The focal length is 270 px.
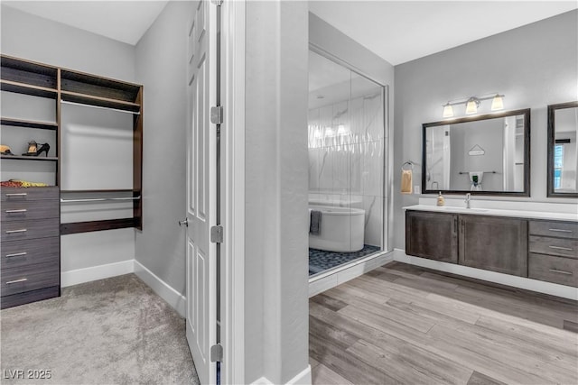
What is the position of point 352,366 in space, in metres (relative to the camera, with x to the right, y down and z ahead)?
(0.40, 1.09, 1.70)

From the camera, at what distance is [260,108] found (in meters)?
1.41

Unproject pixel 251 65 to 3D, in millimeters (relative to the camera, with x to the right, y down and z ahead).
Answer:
(-192, -651, 1395)

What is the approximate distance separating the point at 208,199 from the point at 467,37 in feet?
11.9

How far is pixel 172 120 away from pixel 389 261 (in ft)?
10.9

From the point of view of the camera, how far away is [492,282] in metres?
3.15

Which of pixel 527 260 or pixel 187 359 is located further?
pixel 527 260

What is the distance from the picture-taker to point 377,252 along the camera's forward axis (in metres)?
3.85

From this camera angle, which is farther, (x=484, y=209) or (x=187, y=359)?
(x=484, y=209)

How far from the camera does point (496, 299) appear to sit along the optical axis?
2693 millimetres

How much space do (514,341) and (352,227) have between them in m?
2.15

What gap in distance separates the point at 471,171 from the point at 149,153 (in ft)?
12.4

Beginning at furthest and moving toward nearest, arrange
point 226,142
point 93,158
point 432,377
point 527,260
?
point 93,158 > point 527,260 > point 432,377 > point 226,142

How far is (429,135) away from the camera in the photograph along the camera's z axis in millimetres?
3680

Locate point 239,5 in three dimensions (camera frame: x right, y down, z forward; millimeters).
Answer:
(-241, -915, 1336)

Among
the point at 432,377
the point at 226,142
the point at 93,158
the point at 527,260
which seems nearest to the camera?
the point at 226,142

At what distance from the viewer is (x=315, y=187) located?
4230 mm

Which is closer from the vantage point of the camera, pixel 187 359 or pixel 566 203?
pixel 187 359

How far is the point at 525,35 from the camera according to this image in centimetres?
298

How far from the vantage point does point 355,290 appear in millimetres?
2908

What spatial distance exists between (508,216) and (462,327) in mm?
1260

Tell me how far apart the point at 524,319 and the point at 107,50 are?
4.96 metres

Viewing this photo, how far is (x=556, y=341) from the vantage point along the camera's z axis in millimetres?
1981
